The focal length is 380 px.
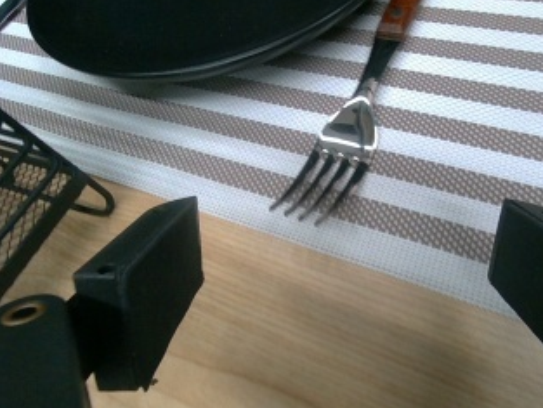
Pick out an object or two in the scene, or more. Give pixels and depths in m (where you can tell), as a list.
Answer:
- round black plate (176, 33): 0.206 m
- black wire cutlery caddy (2, 193)
- wood-handled steel fork (349, 146): 0.151 m

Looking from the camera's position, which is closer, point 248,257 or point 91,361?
point 91,361

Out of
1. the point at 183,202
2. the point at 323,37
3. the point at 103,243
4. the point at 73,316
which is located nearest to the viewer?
the point at 73,316

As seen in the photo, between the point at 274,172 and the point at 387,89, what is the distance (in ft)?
0.204

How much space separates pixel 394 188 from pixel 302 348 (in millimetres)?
66

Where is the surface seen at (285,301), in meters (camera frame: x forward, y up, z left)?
(0.129, -0.033, -0.005)

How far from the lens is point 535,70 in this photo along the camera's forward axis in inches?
5.77

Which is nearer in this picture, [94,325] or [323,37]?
[94,325]

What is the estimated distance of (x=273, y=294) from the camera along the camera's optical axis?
5.18 inches

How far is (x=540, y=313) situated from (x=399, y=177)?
7.4 centimetres

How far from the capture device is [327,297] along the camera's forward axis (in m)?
0.126

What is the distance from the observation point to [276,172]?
0.155 m

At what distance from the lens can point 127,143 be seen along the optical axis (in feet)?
0.609

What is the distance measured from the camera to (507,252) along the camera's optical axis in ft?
0.277

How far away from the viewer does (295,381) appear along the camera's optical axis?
0.117 metres

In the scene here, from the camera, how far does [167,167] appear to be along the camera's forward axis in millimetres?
172

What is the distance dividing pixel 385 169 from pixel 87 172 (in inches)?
5.29

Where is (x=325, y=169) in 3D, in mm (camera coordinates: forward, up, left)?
(149, 14, -22)
